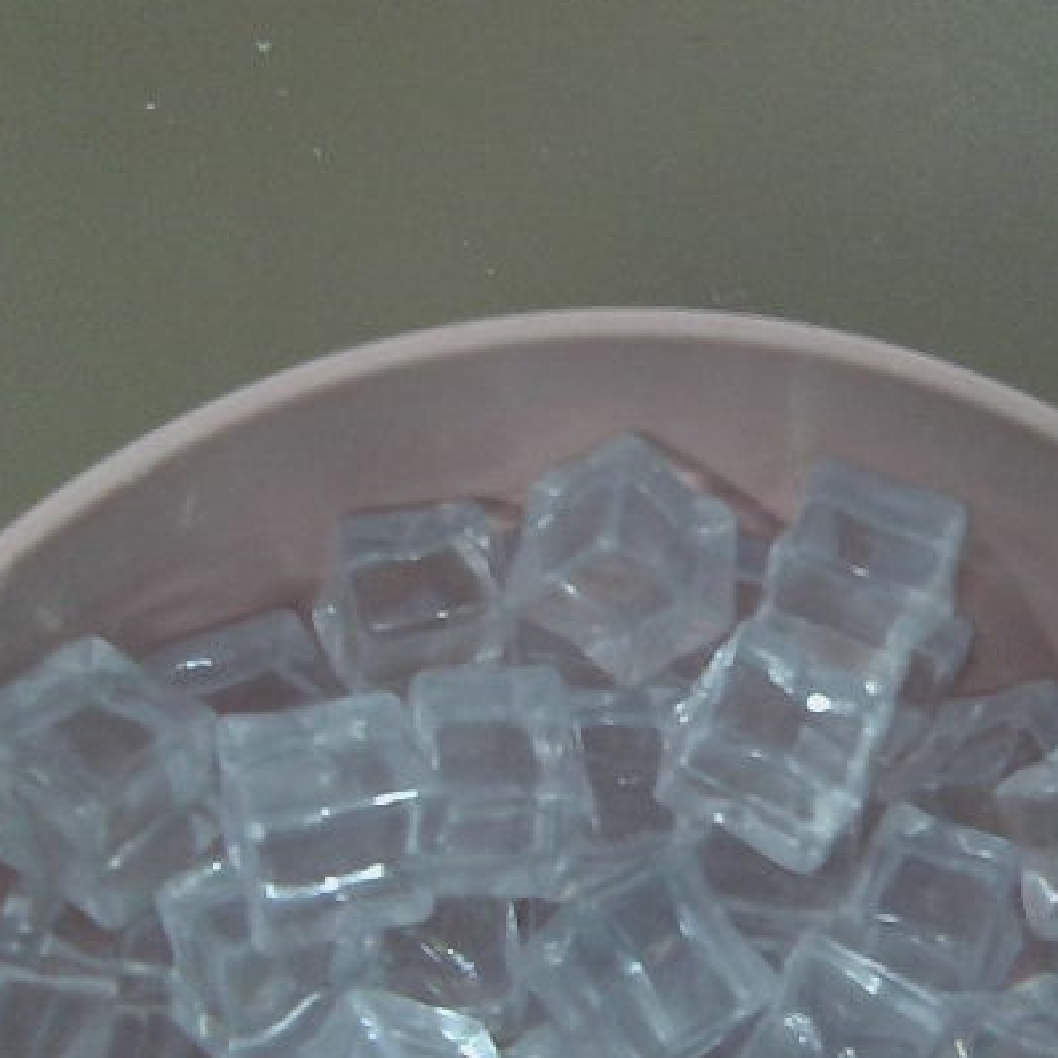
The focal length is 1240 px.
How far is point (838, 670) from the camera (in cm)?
16.5
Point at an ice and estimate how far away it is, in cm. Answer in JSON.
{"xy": [86, 760], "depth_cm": 14.6}
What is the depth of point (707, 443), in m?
0.168
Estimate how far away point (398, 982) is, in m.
0.157
